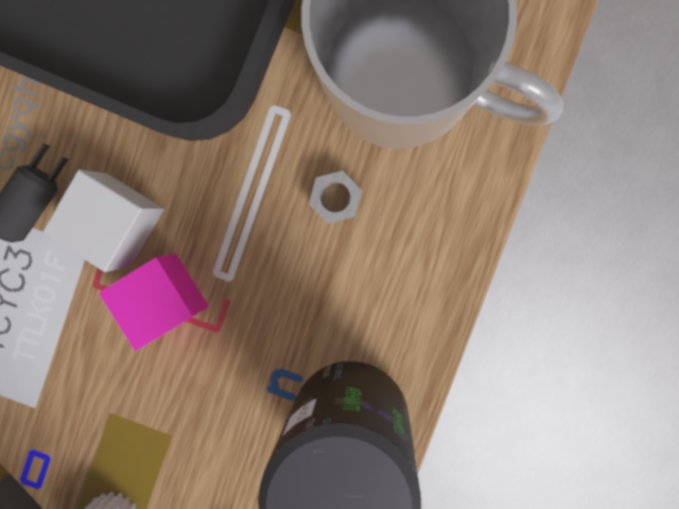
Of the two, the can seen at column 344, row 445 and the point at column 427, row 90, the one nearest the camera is the can seen at column 344, row 445.
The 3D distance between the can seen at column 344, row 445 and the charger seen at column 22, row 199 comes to 23 cm.
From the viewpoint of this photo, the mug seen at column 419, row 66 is 37 cm away.
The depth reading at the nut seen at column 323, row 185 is 37 cm.
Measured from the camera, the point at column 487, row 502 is 131 cm away.
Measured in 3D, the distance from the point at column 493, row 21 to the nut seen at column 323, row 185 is 12 cm.
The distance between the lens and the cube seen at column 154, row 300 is 36 cm.
